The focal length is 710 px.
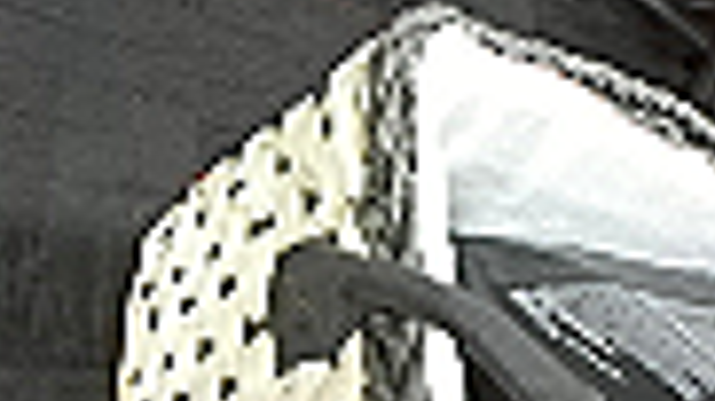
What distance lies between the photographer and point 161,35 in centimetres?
95.6

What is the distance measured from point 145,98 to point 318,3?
32.0cm

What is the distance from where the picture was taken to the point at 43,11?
88.9 cm

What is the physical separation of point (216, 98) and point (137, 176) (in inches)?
6.07

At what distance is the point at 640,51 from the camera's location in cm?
155.1

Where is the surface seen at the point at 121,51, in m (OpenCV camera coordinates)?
(-0.282, -0.180, 0.925)

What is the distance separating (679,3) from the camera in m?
1.634

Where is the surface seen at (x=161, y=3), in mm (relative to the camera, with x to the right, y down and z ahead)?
(-247, -251, 970)

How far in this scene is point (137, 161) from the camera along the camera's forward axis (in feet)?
2.938

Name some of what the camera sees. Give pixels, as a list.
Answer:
- basket [310, 365]

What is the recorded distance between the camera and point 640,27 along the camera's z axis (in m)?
1.578

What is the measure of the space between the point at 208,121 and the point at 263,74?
11.5 cm

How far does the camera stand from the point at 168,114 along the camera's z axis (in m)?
0.932

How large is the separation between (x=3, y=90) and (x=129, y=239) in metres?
0.206

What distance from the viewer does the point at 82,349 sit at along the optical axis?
0.802 meters
